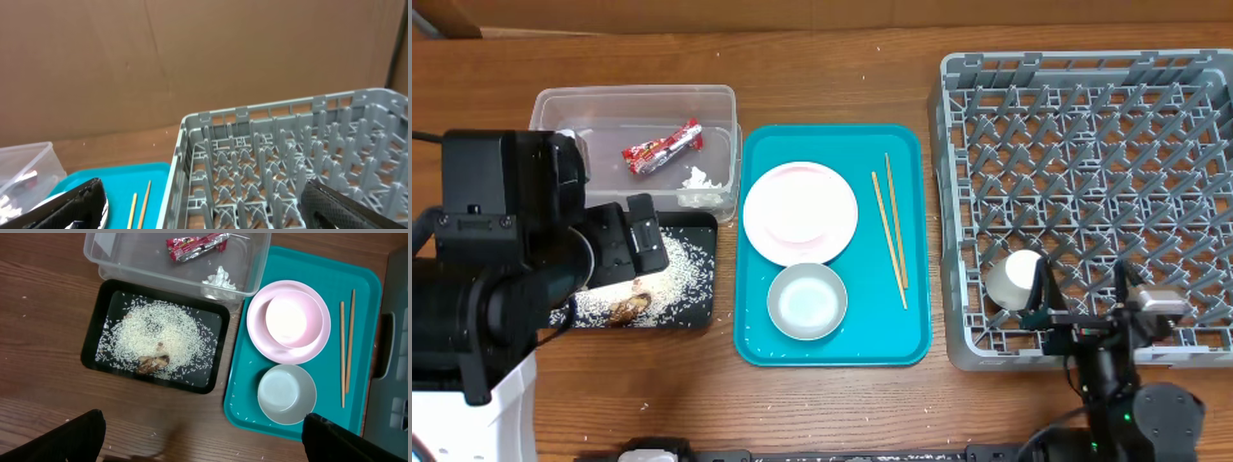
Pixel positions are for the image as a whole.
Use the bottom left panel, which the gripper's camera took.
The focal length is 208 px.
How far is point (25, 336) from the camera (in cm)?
43.5
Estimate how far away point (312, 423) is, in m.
0.088
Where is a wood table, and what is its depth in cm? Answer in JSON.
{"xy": [51, 391], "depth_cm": 42.9}
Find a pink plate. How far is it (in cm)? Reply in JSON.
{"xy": [256, 324], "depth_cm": 45.2}
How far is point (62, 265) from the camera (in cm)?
45.1
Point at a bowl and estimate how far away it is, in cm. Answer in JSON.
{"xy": [287, 394], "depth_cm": 45.0}
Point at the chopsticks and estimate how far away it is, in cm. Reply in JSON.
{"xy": [342, 354], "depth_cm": 46.4}
